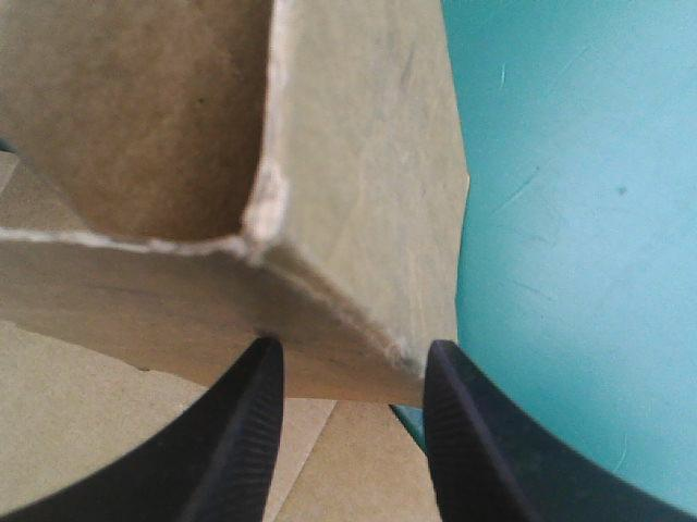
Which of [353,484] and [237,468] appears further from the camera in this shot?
[353,484]

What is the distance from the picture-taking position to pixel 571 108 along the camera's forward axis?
0.788 ft

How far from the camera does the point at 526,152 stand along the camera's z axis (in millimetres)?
243

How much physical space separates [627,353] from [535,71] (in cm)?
13.0

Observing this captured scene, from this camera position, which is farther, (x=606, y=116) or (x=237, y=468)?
(x=606, y=116)

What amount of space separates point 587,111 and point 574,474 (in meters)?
0.20

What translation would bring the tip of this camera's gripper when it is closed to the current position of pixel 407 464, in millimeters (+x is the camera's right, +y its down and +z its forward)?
(24, 65, 107)

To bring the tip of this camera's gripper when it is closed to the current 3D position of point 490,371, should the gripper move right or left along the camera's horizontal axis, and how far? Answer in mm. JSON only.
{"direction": "right", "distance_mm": 60}

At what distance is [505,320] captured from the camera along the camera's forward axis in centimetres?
23.2

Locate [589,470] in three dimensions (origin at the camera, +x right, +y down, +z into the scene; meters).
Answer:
(0.032, 0.031, 0.073)

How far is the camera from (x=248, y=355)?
0.11m

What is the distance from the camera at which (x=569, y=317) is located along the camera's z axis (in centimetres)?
22.4

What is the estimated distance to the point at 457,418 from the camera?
92 mm

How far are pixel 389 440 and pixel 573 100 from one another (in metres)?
0.17

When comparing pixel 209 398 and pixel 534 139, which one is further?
pixel 534 139

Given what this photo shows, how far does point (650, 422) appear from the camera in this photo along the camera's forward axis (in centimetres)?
20.6

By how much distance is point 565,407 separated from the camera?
0.22m

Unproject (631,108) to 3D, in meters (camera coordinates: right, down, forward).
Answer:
(0.121, -0.055, 0.232)

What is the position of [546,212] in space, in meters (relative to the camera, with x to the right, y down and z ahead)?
(0.086, -0.010, 0.235)

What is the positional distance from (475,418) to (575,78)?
0.20 m

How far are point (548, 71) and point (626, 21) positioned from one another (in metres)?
0.04

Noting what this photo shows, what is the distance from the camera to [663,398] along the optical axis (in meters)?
0.21

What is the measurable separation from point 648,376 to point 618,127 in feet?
0.34

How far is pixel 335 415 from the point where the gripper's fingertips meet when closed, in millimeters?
132

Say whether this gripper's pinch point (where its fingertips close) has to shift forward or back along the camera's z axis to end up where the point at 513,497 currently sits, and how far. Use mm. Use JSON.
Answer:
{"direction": "back", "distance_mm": 57}
